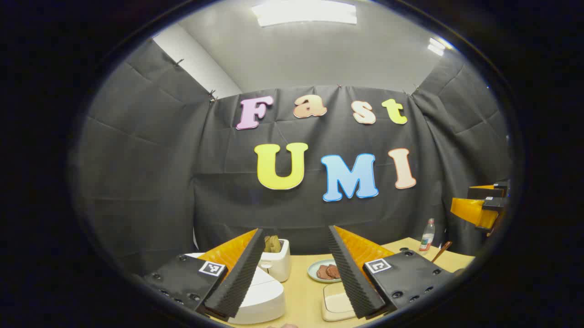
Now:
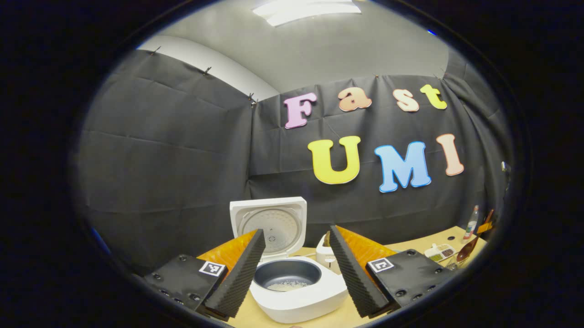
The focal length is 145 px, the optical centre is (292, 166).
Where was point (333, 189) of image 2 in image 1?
[276, 194]
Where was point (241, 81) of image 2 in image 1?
[209, 76]
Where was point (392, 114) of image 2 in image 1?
[346, 124]
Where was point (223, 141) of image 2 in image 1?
[174, 135]
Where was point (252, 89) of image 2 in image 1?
[216, 86]
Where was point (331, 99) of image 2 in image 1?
[287, 105]
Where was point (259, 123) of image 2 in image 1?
[213, 121]
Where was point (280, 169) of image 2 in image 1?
[224, 170]
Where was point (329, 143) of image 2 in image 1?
[276, 148]
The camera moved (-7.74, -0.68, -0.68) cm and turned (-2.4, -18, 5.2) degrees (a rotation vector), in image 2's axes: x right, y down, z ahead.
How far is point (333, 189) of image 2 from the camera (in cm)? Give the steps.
Match in image 1: (276, 194)
Lens distortion: small
With the camera's turn undone = (276, 194) rotated by (2.4, 18, -5.2) degrees = (324, 187)
Disparity in x = 324 - 333 = -9 px, too small to triangulate
Estimated depth ≈ 90.5 cm
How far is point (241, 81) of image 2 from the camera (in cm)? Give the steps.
Match in image 1: (209, 76)
Lens distortion: too large to triangulate
Estimated depth ≈ 204.7 cm
